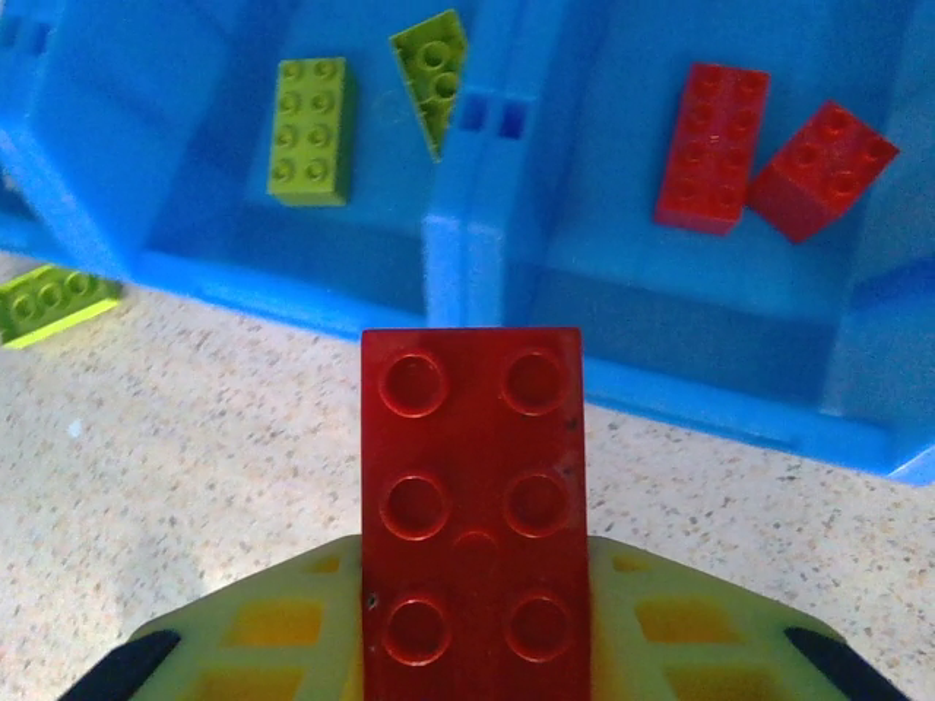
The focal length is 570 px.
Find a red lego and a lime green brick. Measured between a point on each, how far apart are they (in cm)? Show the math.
Red lego: pixel (475, 592), depth: about 7.3 cm
Lime green brick: pixel (47, 300), depth: about 28.8 cm
Gap across the image: about 22.3 cm
Depth gap = 28.8 - 7.3 = 21.5 cm
Straight-line distance = sqrt(gap across the image^2 + depth gap^2) = sqrt(22.3^2 + 21.5^2) = 31.0 cm
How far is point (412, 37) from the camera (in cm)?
25.1
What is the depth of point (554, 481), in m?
0.074
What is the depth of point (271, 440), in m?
0.273
